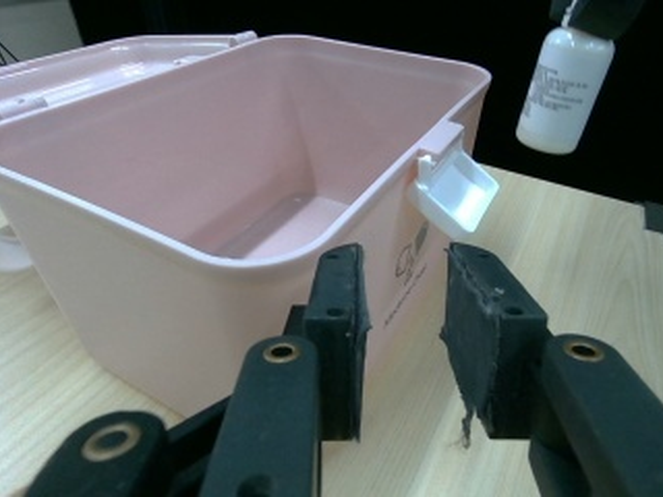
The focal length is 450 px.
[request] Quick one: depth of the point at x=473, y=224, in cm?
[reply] ~17.4 cm
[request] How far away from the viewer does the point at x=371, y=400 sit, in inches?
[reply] ~8.9 in
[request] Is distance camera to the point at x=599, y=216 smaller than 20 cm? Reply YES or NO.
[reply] NO
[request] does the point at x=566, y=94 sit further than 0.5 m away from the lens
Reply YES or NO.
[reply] NO
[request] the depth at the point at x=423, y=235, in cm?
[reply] ~22.8 cm
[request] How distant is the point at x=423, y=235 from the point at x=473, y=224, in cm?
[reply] ~5.5 cm
